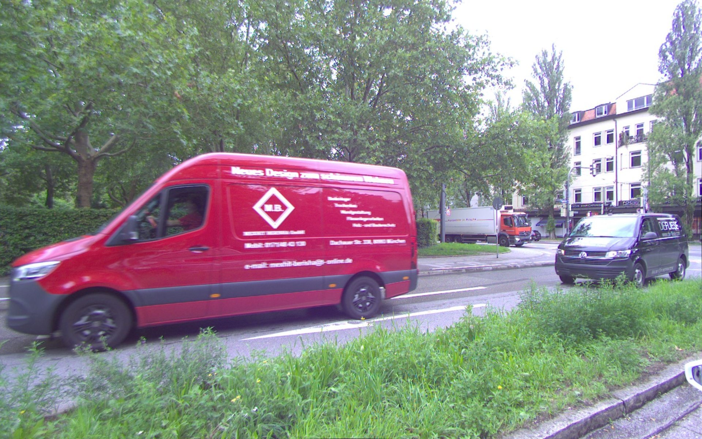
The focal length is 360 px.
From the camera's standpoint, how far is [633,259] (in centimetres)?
920

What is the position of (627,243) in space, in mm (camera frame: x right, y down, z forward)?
(7036, 525, 9257)

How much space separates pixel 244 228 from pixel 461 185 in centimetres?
6979

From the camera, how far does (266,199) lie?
17.4 feet

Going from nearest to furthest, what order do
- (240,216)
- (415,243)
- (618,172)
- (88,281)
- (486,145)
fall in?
(88,281), (240,216), (415,243), (486,145), (618,172)

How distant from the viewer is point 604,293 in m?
4.69

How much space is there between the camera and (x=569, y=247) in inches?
411

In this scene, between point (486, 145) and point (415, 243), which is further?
point (486, 145)

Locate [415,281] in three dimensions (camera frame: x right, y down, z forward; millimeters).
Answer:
(1098, 1028, 6448)

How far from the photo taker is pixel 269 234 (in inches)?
208

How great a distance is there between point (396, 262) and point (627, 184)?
59.9m

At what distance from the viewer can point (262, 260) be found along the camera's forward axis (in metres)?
5.21

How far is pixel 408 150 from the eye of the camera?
16575 mm

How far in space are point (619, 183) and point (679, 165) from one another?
6892 mm

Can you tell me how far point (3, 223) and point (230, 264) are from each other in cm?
869

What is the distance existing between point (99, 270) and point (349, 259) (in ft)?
11.1

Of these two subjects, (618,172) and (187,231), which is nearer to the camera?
(187,231)

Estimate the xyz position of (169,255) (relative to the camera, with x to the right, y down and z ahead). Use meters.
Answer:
(-2.38, 0.41, 4.65)

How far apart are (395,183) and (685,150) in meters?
52.5

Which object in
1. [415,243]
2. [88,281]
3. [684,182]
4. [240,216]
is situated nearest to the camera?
[88,281]

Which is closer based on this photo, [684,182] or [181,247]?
[181,247]

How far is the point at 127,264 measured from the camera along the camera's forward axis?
14.5 feet

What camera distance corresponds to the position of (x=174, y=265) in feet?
15.4
